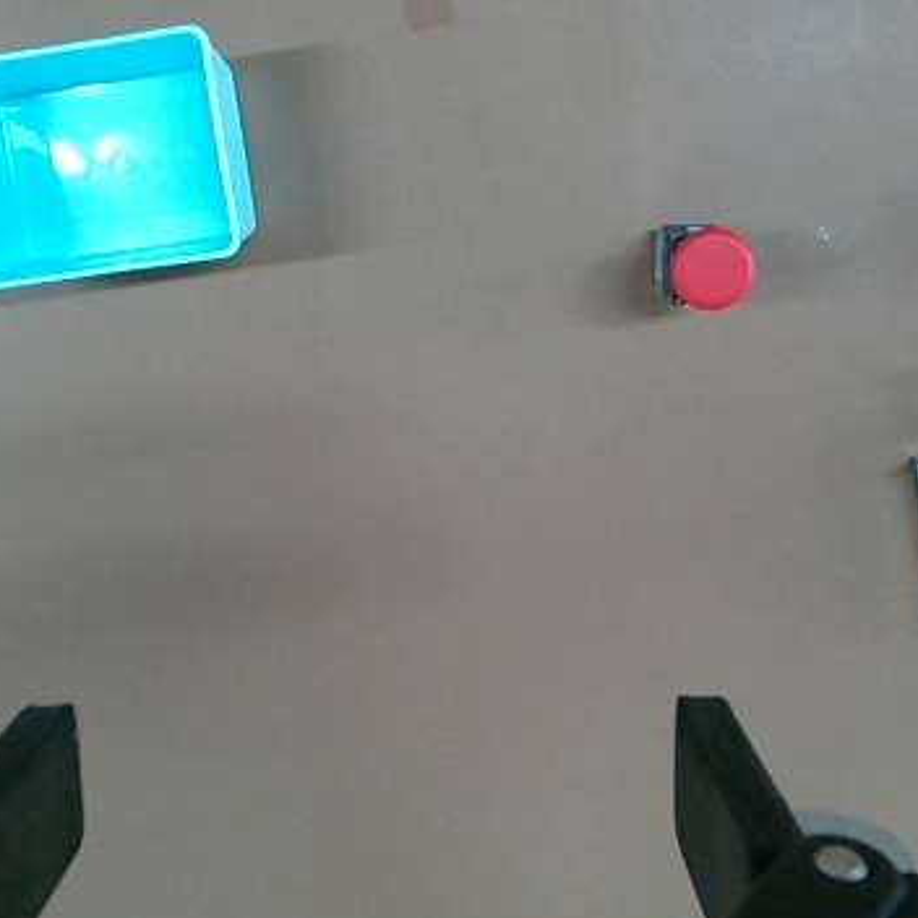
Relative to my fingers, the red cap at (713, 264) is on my right.
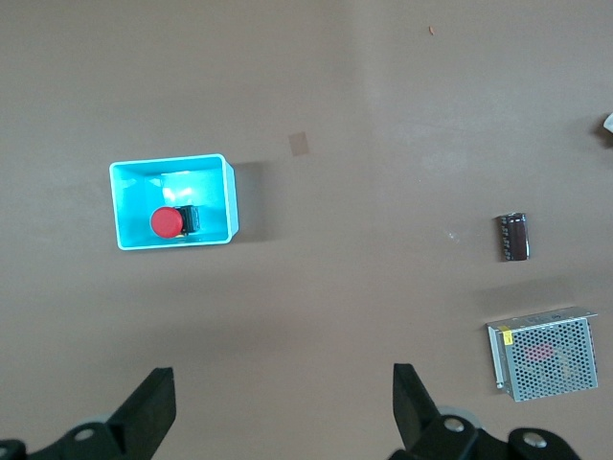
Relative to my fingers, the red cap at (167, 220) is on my left.
